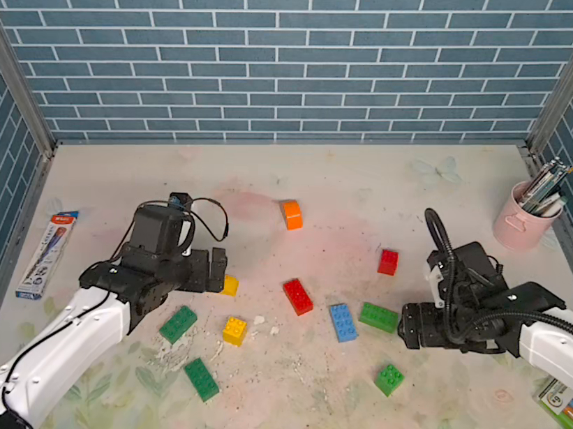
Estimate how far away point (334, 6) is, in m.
1.002
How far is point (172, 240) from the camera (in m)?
0.679
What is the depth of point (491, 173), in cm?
121.8
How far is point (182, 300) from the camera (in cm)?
97.3
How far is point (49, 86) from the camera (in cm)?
115.5
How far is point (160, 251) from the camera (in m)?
0.673
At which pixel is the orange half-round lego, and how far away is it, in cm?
(290, 208), 110.2 cm
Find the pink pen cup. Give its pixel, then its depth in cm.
(515, 227), 100.1 cm
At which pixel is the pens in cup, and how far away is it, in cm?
(544, 195), 98.2 cm
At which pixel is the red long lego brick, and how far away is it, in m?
(301, 301), 0.962 m
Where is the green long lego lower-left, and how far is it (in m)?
(197, 372), 0.872 m
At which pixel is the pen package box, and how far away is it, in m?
(54, 236), 1.046 m
